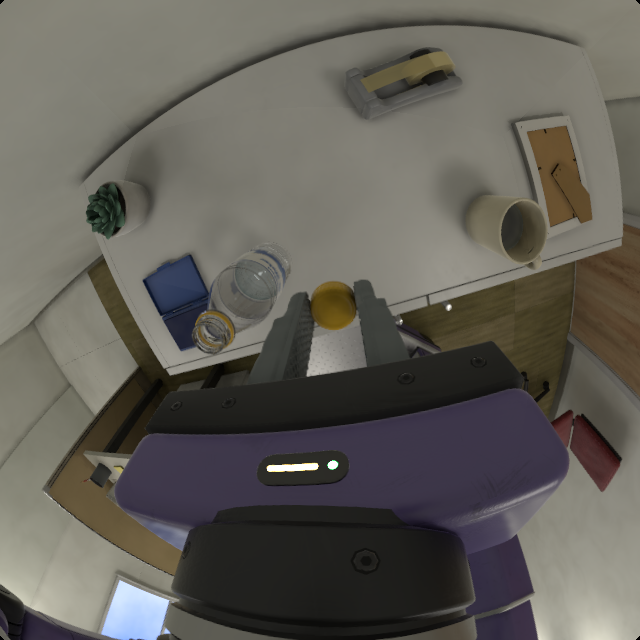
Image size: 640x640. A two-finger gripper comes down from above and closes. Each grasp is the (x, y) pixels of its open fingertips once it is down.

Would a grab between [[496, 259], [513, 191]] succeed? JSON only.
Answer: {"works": true}

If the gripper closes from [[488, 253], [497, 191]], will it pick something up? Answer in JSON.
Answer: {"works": true}

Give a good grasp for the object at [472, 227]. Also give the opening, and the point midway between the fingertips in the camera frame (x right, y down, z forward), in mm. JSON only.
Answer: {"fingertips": [[485, 252], [496, 191]], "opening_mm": 90, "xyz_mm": [238, -136, 308]}

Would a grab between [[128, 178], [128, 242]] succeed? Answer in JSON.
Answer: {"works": false, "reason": "slips"}

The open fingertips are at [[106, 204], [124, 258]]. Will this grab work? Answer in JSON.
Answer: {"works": false, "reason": "finger_hits_object"}

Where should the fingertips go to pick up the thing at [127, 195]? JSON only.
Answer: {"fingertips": [[102, 181], [117, 240]]}

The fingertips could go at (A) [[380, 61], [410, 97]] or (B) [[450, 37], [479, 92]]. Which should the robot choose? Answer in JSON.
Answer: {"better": "A", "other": "misses"}

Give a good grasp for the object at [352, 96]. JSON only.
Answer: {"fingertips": [[383, 53], [394, 115]]}

